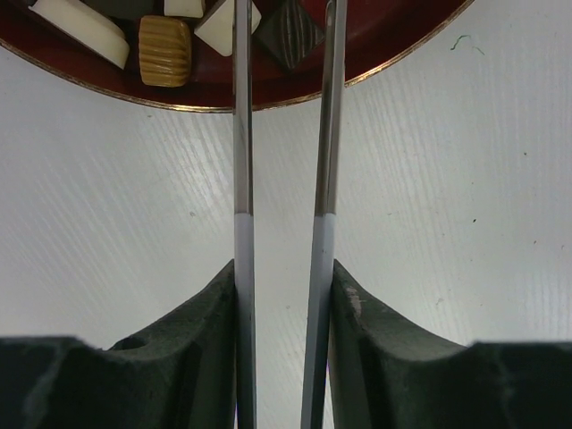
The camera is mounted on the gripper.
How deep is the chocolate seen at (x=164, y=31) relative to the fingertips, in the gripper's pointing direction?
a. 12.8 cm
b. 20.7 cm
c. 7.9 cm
c.

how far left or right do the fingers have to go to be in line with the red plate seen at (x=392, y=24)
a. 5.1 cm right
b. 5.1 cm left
a.

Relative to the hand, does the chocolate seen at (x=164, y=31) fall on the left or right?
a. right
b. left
b.

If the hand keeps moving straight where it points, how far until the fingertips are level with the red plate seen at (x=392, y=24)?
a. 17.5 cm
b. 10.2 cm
b.

